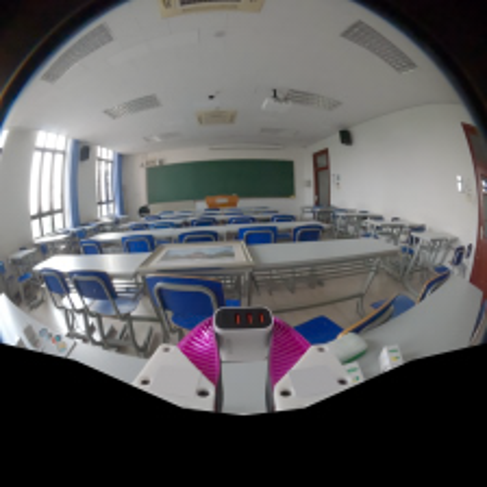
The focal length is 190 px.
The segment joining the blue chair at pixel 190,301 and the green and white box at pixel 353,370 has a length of 72 centimeters.
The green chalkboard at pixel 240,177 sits 655 centimeters from the camera.
